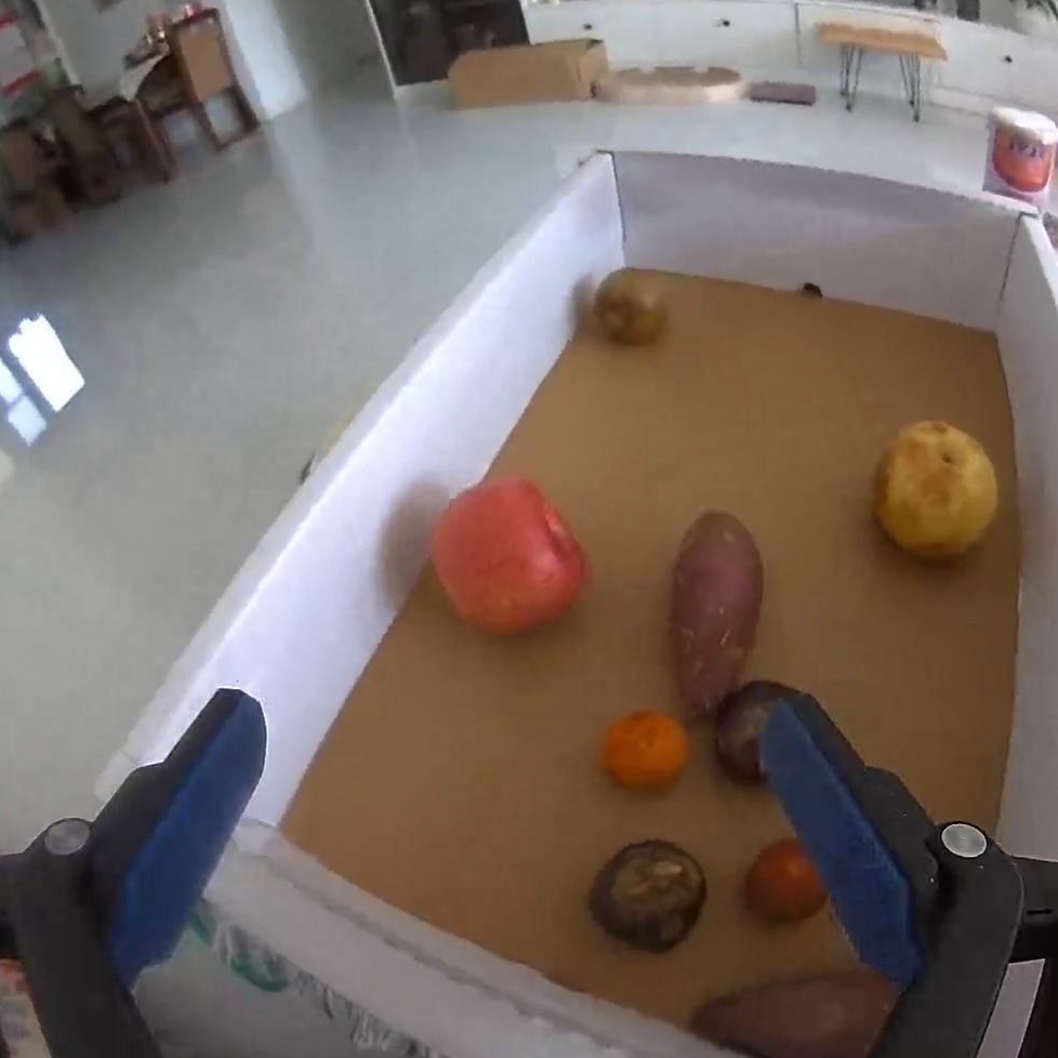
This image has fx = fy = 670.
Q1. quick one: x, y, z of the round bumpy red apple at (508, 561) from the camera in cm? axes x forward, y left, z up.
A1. (26.1, 0.0, -1.9)

